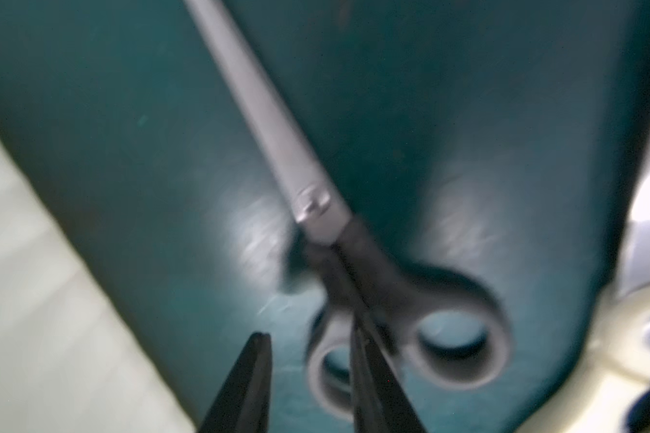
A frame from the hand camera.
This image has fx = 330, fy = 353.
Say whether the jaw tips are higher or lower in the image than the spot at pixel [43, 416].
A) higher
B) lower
A)
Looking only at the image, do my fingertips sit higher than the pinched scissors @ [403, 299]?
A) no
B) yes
A)
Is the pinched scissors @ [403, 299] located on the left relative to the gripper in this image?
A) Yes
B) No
B)
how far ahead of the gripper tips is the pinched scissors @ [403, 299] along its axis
0.5 inches
